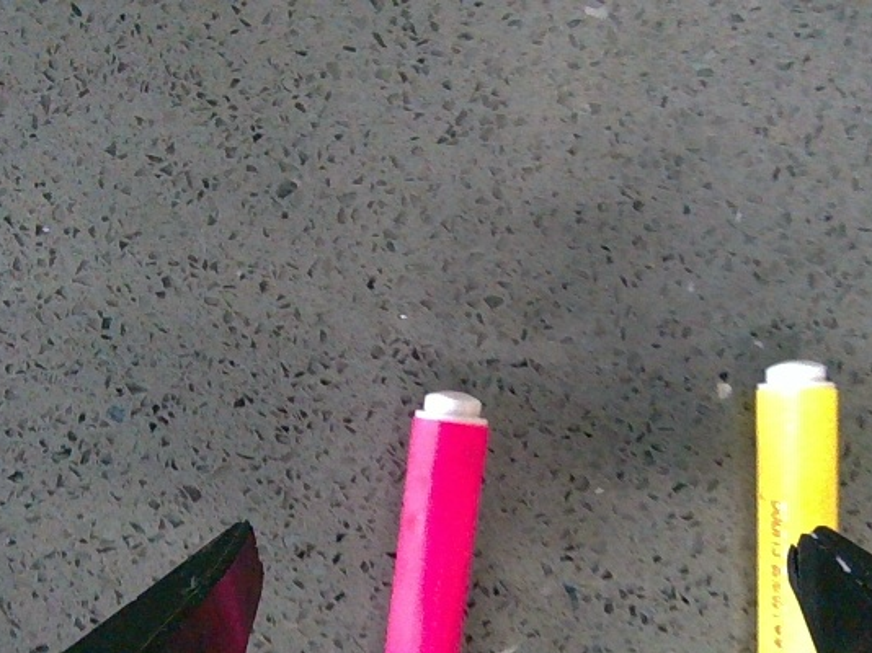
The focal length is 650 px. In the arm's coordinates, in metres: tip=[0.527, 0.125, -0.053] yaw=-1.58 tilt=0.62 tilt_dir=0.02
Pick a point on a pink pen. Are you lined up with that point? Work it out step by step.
Pink pen: at (448, 436)
Where the gripper would land if it went straight down: (500, 522)
Offset right in the image ≈ -0.010 m
Offset up in the image ≈ 0.018 m
Image right, in the arm's axes = (cos(yaw), sin(yaw)) = (cos(-1.58), sin(-1.58)) = (-0.009, -1.000)
Image up, in the arm's axes = (-sin(yaw), cos(yaw)) = (1.000, -0.009)
Move = offset right · image right + offset up · image up = -0.010 · (-0.009, -1.000) + 0.018 · (1.000, -0.009) = (0.018, 0.010) m
Goal = tip + move = (0.527, 0.125) + (0.018, 0.010) = (0.545, 0.135) m
Distance to move = √(0.018² + 0.010²) = 0.021 m
Lined up (within 0.02 m)? 0.021 ≥ 0.02, so no
